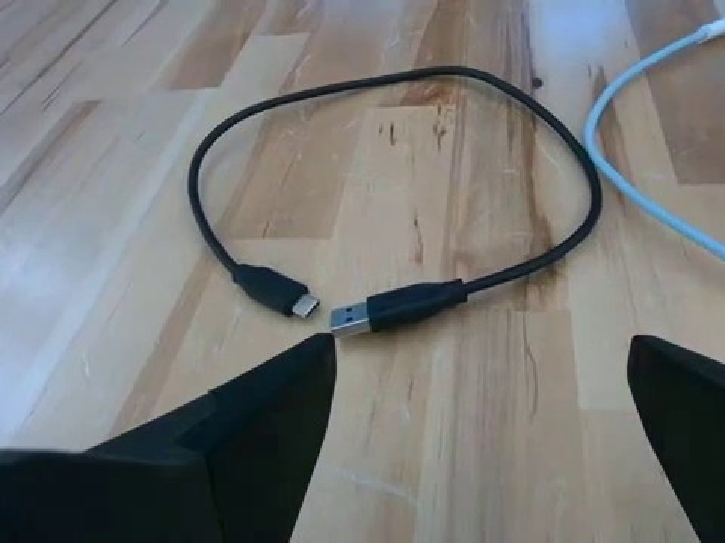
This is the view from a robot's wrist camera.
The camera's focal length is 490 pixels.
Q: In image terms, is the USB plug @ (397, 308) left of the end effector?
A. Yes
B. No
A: A. Yes
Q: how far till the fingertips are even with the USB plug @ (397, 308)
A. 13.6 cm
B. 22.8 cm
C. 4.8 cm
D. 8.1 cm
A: C. 4.8 cm
